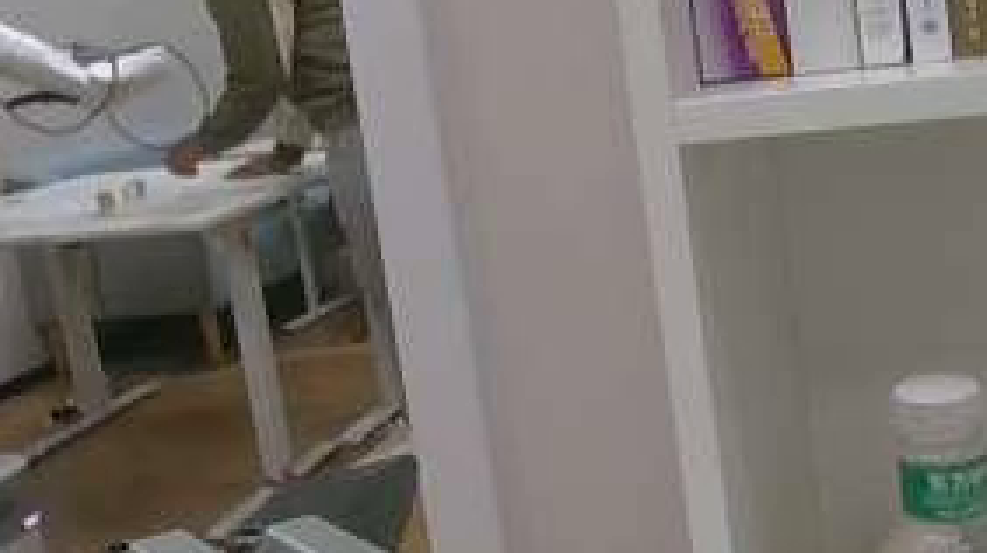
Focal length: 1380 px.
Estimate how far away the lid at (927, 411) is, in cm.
60.3
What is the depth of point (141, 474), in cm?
362.5
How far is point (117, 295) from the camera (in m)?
4.595
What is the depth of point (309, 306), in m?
5.141
